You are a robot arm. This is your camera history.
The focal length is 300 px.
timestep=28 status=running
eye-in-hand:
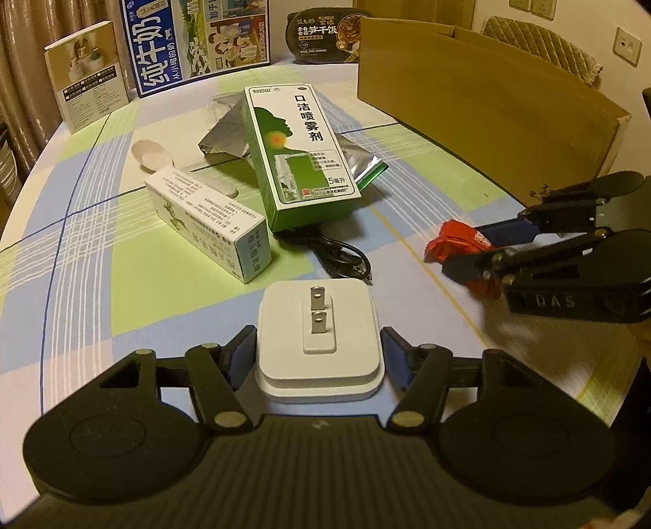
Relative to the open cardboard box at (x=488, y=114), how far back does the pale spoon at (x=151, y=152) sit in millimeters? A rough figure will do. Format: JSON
{"value_mm": 49}
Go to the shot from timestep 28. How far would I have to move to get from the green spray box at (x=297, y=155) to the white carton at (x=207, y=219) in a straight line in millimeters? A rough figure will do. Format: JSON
{"value_mm": 70}
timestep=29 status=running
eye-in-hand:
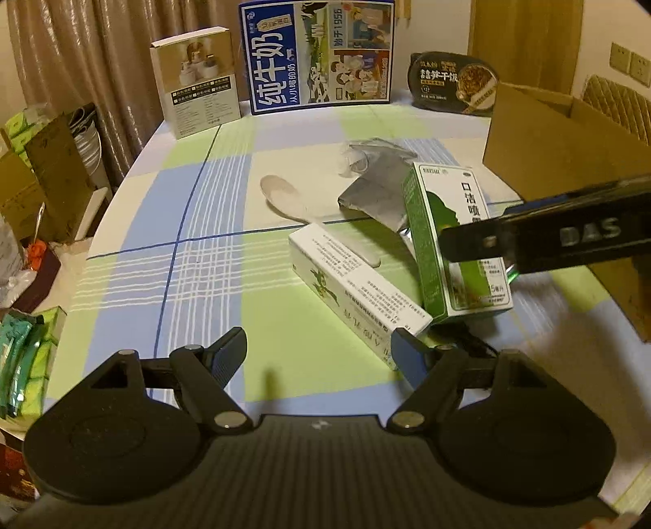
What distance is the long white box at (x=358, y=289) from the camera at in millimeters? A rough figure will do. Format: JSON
{"value_mm": 194}
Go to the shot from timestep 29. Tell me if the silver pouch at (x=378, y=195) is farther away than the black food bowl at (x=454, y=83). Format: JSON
{"value": false}
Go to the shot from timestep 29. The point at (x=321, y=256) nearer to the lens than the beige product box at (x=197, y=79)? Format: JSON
{"value": true}
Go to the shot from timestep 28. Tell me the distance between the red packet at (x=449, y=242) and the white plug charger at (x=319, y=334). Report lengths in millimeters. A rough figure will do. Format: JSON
{"value_mm": 108}
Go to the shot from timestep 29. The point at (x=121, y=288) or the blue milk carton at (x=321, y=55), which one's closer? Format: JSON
{"value": "point at (x=121, y=288)"}
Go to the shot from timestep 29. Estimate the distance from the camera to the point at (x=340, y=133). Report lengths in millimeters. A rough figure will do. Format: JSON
{"value_mm": 448}
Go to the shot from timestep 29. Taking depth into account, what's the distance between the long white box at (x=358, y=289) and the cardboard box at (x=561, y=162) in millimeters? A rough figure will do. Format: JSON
{"value_mm": 276}
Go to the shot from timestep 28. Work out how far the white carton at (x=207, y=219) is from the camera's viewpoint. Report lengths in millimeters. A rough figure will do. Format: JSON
{"value_mm": 177}
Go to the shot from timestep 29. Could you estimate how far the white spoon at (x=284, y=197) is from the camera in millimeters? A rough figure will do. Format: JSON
{"value_mm": 317}
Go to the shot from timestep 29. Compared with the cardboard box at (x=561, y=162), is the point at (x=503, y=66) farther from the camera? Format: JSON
{"value": true}
